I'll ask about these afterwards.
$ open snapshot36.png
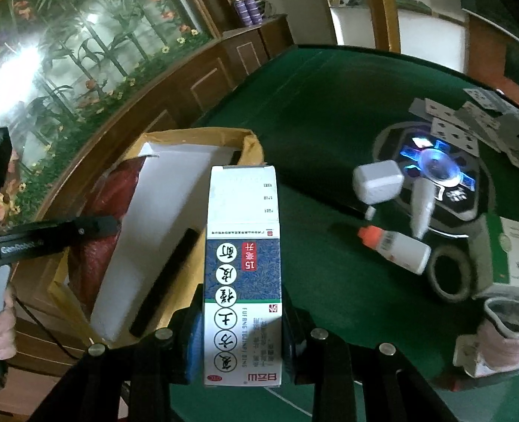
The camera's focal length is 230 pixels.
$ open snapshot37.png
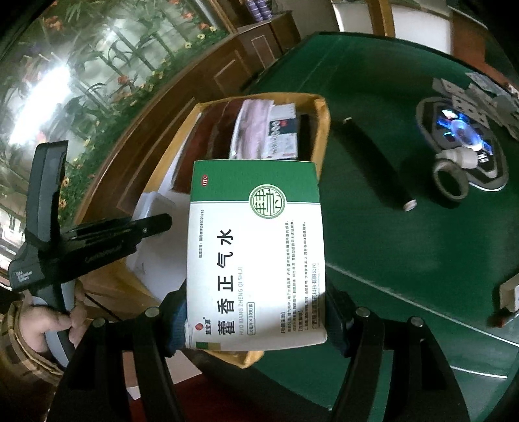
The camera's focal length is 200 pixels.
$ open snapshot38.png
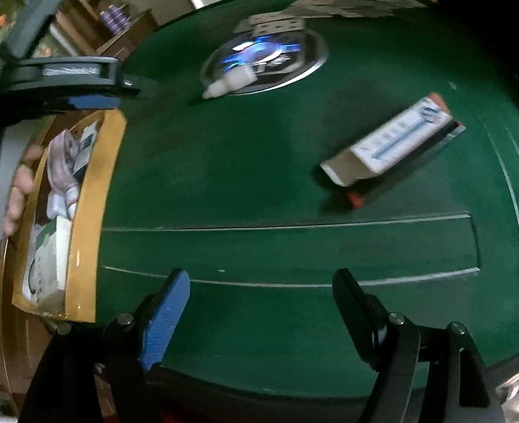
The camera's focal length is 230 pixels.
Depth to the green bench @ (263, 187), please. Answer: 20.3 centimeters
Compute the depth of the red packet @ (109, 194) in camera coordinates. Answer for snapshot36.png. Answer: 17.2 centimeters
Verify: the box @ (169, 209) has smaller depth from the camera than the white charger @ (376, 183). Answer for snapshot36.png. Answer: no
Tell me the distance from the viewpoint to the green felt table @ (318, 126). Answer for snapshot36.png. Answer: 32.6 centimeters
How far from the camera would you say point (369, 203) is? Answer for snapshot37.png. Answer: 19.2 centimeters
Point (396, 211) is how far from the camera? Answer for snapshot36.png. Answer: 21.7 centimeters
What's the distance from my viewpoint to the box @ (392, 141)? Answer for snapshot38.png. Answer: 16.4 centimeters
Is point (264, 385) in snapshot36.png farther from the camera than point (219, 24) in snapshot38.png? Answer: no
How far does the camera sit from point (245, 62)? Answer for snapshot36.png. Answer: 127.3 centimeters
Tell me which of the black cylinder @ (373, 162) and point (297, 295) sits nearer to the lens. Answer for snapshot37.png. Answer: point (297, 295)
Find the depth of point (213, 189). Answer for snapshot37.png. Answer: 10.1 centimeters
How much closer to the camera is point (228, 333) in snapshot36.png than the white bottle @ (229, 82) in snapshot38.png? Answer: 16.4 centimeters
